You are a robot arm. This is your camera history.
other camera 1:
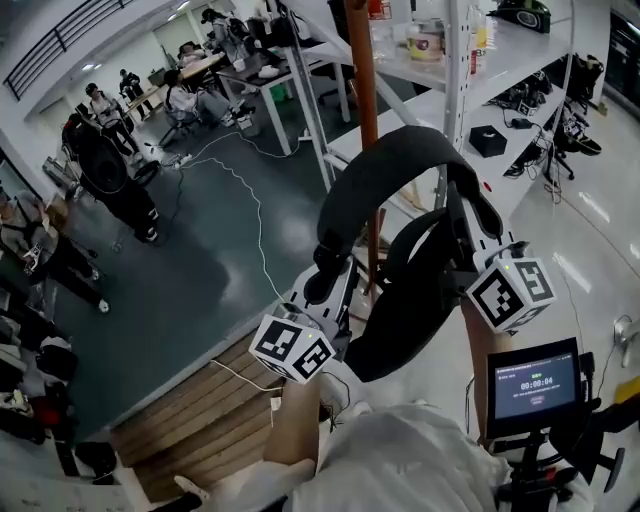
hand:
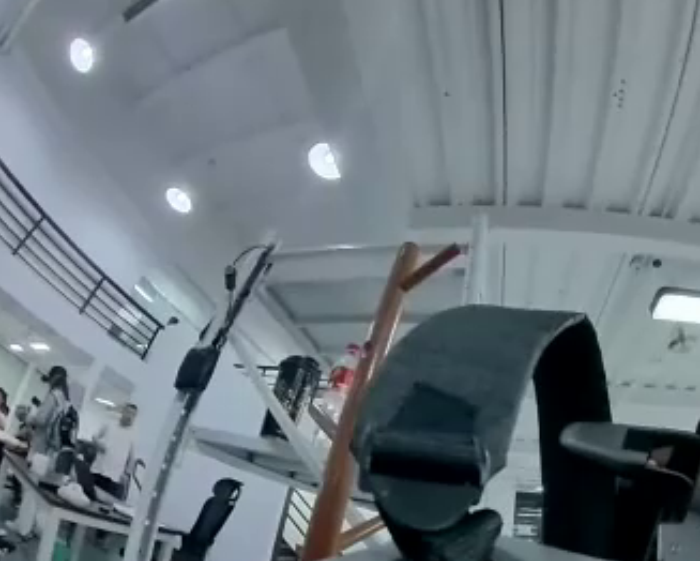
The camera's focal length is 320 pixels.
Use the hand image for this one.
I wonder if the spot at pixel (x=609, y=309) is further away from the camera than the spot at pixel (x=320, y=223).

No.

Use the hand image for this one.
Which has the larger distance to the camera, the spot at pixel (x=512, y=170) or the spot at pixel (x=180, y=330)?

The spot at pixel (x=180, y=330).

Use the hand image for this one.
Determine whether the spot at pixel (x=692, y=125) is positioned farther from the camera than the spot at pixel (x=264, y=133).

No.

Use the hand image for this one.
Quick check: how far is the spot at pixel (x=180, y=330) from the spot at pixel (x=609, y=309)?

20.4 ft.

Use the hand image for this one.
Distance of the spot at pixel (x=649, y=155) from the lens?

3.6 ft.

